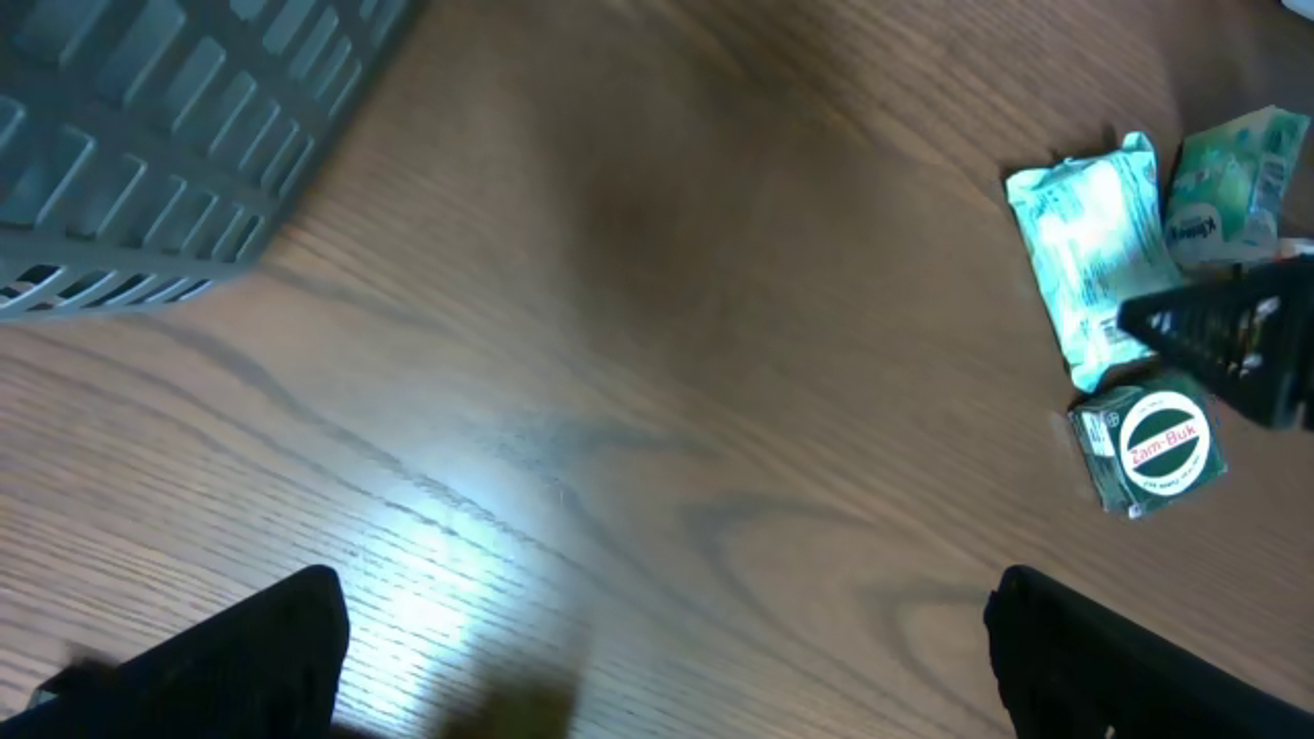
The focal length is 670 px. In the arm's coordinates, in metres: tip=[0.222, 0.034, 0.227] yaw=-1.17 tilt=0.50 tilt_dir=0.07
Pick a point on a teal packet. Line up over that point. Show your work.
Teal packet: at (1239, 157)
Where the gripper would land: (575, 443)
Offset right in the picture ≈ 0.330 m
Offset up in the picture ≈ 0.149 m
Picture right, in the arm's axes = (cos(yaw), sin(yaw)) = (cos(-1.17), sin(-1.17)) = (0.390, -0.921)
Picture up, in the arm's axes = (-sin(yaw), cos(yaw)) = (0.921, 0.390)
Move = offset right · picture right + offset up · picture up = 0.330 · (0.390, -0.921) + 0.149 · (0.921, 0.390) = (0.266, -0.246) m
Goal = tip + move = (0.222, 0.034) + (0.266, -0.246) = (0.488, -0.212) m
Distance to move = √(0.266² + (-0.246)²) = 0.362 m
Lined up to begin with (within 0.02 m)? 0.362 ≥ 0.02, so no
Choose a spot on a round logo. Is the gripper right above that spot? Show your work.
Round logo: at (1165, 423)
Where the gripper would land: (575, 443)
Offset right in the picture ≈ 0.312 m
Offset up in the picture ≈ 0.011 m
Picture right, in the arm's axes = (cos(yaw), sin(yaw)) = (cos(-1.17), sin(-1.17)) = (0.390, -0.921)
Picture up, in the arm's axes = (-sin(yaw), cos(yaw)) = (0.921, 0.390)
Move = offset right · picture right + offset up · picture up = 0.312 · (0.390, -0.921) + 0.011 · (0.921, 0.390) = (0.132, -0.283) m
Goal = tip + move = (0.222, 0.034) + (0.132, -0.283) = (0.354, -0.249) m
Distance to move = √(0.132² + (-0.283)²) = 0.312 m
Lined up (within 0.02 m)? 0.312 ≥ 0.02, so no
